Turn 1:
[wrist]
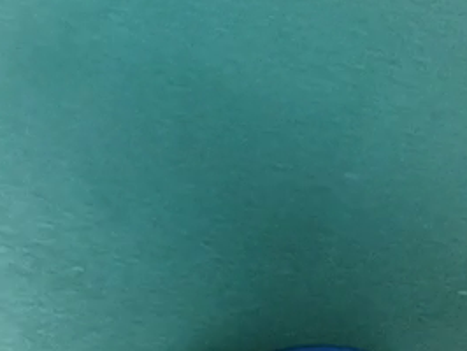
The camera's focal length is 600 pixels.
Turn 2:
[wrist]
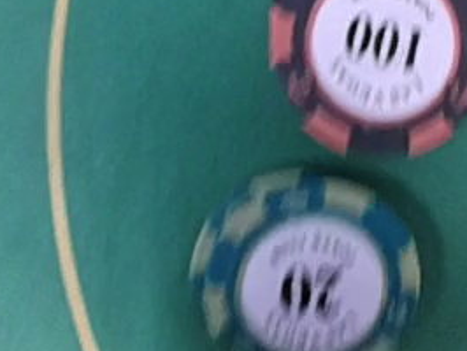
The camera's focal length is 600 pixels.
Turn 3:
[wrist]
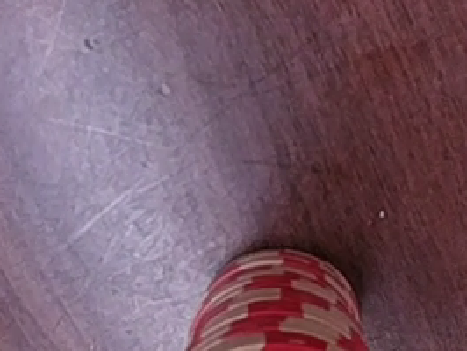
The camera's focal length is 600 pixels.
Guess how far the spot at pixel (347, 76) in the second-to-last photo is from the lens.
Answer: 4.0 inches.
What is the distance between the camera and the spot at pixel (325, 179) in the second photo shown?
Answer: 4.3 inches.
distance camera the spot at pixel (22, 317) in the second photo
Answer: 4.9 inches.
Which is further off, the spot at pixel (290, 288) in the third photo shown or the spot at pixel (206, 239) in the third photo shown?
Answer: The spot at pixel (206, 239) in the third photo shown.
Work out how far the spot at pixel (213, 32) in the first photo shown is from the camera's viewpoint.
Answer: 3.4 inches.
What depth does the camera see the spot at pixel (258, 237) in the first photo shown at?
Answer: 3.7 inches.
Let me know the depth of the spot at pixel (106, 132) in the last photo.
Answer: 6.0 inches.
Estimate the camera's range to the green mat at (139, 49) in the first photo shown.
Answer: 3.4 inches.
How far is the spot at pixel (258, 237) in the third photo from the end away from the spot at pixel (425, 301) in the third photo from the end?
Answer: 1.2 inches.
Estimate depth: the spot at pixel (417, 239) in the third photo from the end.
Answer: 3.7 inches.
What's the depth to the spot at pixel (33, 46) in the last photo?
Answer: 6.0 inches.
